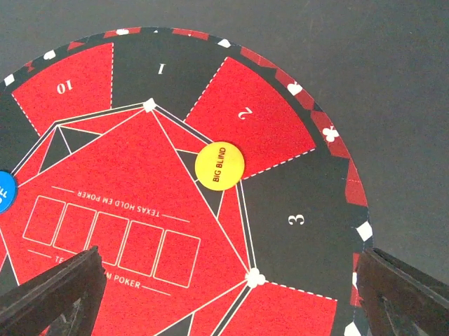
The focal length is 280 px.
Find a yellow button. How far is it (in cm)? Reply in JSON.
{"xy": [220, 162], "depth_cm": 26.8}
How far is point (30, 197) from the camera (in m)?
0.292
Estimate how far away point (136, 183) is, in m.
0.279
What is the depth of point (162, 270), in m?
0.255
